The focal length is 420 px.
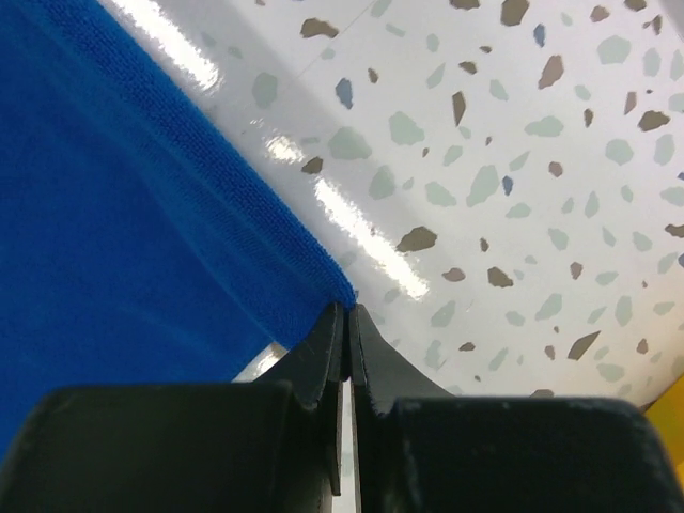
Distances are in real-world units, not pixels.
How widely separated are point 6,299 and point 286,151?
6.61 inches

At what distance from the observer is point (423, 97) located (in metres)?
0.234

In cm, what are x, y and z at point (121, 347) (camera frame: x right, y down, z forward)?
(-13.0, 4.8, 23.6)

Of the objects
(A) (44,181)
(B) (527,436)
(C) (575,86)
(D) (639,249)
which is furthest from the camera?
(D) (639,249)

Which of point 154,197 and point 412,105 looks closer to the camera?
point 154,197

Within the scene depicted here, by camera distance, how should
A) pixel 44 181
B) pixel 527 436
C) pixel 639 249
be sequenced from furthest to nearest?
pixel 639 249 > pixel 44 181 > pixel 527 436

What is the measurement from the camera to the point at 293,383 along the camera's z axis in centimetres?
8.1

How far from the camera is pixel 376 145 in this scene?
0.771ft

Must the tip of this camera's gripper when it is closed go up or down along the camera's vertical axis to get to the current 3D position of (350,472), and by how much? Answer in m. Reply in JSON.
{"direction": "down", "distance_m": 0.118}

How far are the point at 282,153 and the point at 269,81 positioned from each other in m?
0.037

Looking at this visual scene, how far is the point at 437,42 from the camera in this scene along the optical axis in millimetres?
229

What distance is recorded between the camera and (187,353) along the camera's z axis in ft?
0.794

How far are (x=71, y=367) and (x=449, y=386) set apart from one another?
0.736ft

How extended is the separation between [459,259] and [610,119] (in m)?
0.125

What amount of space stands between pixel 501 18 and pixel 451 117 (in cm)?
6.0

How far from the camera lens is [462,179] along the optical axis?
0.245 meters

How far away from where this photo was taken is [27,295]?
0.221 metres

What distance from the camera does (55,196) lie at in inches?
8.30

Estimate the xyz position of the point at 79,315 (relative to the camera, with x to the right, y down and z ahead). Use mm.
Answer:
(-149, 29, 229)

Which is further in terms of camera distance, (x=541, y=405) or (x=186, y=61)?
(x=186, y=61)

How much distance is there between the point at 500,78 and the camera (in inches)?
9.34

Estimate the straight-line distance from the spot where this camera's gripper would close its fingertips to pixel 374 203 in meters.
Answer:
0.106

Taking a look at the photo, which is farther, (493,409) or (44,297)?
(44,297)

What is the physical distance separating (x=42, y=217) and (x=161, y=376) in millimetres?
106

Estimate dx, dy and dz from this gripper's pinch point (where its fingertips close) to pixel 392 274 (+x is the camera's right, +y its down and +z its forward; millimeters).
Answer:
(26, -11, 101)

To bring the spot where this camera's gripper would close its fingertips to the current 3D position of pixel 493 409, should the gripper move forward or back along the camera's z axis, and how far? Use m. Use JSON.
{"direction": "back", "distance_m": 0.117}

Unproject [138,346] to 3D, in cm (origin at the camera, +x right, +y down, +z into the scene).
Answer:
(-12.0, 4.8, 23.7)
